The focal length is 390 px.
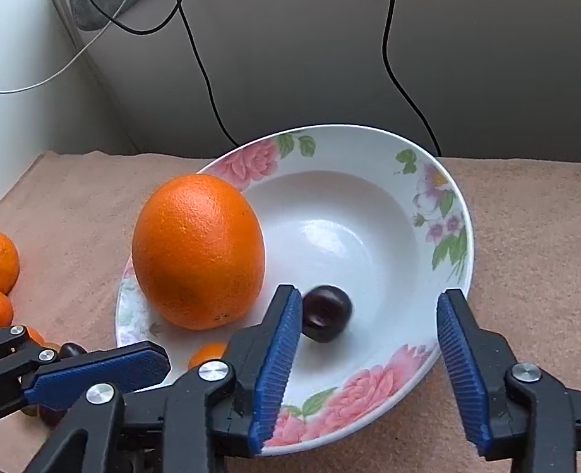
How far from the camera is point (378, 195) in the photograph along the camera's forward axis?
193mm

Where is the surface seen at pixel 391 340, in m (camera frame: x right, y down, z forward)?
(0.037, 0.040, 0.141)

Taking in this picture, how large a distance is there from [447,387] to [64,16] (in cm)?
64.8

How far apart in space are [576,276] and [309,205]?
145 millimetres

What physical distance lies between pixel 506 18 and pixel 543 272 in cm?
21.6

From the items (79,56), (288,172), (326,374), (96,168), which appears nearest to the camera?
(326,374)

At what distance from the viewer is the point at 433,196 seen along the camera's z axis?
16.5 centimetres

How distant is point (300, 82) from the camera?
0.372m

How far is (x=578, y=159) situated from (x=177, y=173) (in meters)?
0.373

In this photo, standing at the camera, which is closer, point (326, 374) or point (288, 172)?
point (326, 374)

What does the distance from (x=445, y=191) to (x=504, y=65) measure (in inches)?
7.77

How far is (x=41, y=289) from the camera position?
28.3 centimetres

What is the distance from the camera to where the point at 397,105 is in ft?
1.130

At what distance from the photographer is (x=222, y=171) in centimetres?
23.5

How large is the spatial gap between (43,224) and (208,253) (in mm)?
302

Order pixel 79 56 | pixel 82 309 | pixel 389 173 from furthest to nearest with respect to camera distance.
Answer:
pixel 79 56, pixel 82 309, pixel 389 173

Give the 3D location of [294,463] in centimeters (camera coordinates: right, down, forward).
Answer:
(-0.3, 9.4, 14.2)

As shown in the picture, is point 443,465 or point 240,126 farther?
point 240,126

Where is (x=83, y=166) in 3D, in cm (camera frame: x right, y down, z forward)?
(-23.8, -7.1, 39.1)

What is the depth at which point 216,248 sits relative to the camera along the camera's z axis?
15.8cm

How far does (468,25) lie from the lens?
25.5cm

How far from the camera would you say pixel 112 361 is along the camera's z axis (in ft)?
0.408

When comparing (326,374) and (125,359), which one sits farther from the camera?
(326,374)
